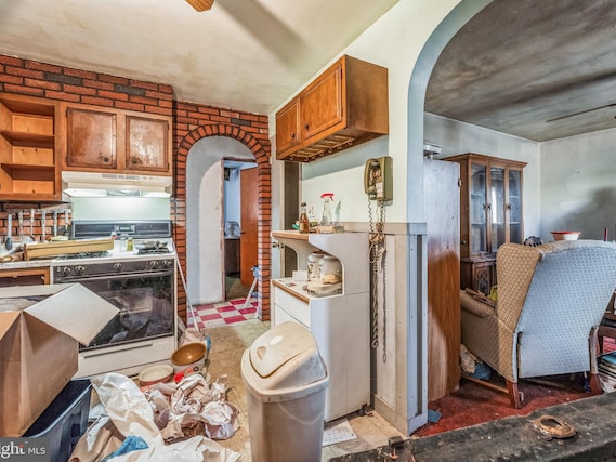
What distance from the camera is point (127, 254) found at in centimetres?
249

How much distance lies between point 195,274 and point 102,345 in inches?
76.1

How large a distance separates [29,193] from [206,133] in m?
1.62

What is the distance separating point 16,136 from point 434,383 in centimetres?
375

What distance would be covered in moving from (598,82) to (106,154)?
15.3ft

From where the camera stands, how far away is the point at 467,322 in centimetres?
226

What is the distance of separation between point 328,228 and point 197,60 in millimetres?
1766

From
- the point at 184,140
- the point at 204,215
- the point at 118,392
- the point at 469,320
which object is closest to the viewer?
the point at 118,392

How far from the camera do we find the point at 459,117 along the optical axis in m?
3.80

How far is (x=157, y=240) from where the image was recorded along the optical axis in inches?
123

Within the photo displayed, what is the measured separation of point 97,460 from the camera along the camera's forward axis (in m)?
1.40

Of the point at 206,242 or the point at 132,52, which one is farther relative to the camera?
the point at 206,242

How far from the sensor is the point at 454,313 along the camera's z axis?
2.09 m

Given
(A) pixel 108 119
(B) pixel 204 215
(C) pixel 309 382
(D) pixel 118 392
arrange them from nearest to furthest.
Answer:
1. (C) pixel 309 382
2. (D) pixel 118 392
3. (A) pixel 108 119
4. (B) pixel 204 215

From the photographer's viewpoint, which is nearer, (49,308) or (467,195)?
(49,308)

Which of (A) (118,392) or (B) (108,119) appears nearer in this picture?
(A) (118,392)

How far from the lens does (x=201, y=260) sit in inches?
169

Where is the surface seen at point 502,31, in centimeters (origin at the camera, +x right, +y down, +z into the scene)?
(139, -142, 206)

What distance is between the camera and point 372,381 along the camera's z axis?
1.94 meters

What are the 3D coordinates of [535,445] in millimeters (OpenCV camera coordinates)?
(499, 470, 629)

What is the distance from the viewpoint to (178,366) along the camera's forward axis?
2.37 m

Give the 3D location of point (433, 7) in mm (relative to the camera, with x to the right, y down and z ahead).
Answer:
(668, -1186, 1546)

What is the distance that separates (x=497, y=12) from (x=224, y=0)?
5.61 feet
